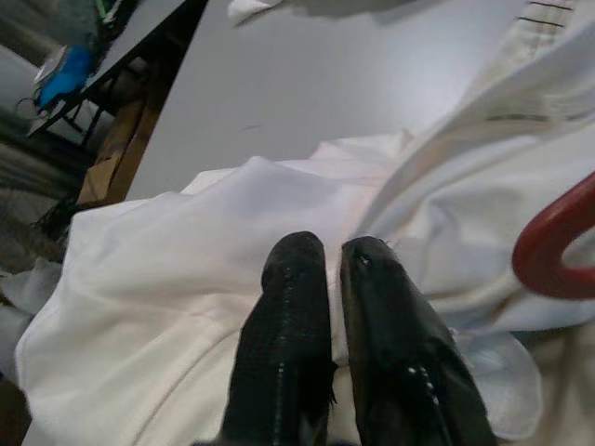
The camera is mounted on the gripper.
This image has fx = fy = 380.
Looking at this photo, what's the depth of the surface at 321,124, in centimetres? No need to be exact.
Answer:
It's 34 cm away.
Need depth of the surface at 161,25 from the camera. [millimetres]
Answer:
924 mm from the camera.
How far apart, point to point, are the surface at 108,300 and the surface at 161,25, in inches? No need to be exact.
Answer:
About 39 in apart.
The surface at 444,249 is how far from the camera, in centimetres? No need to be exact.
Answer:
About 11 cm from the camera.
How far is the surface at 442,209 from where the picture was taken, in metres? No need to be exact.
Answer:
Looks like 0.12 m.
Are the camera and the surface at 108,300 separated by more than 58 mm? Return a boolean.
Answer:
True
